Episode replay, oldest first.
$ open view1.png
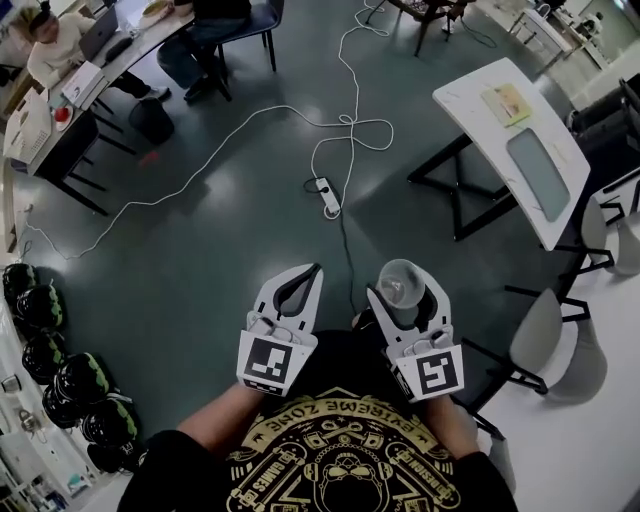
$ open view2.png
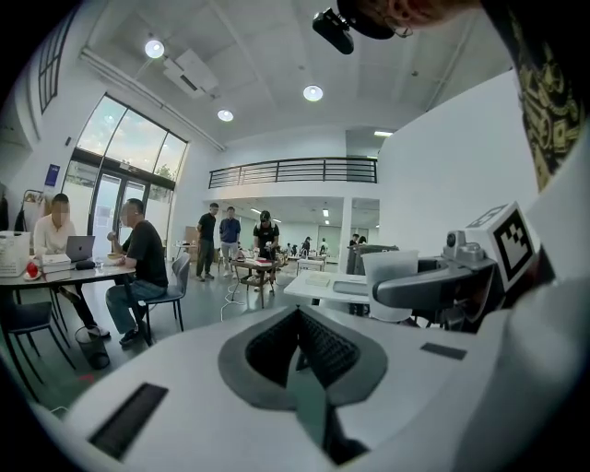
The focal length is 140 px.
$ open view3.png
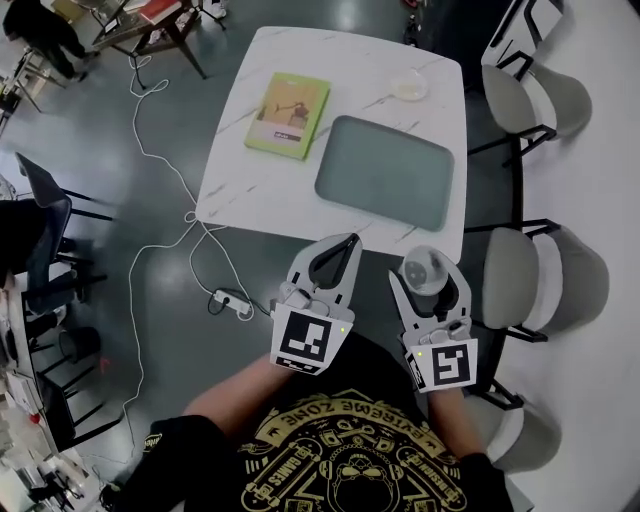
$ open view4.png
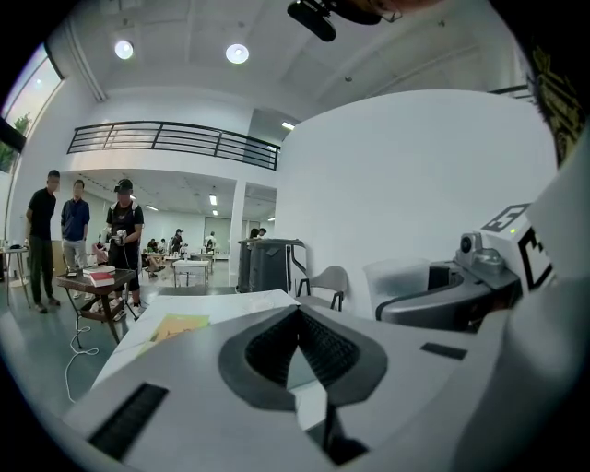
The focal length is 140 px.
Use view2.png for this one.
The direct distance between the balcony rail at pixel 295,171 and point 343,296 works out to 419cm.
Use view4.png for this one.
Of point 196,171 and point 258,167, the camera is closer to point 196,171.
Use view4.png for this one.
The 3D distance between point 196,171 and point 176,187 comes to 153cm.
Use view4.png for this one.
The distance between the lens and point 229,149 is 285cm.
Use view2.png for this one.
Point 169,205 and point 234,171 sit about 270cm from each other.
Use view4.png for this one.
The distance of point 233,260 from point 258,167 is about 224cm.
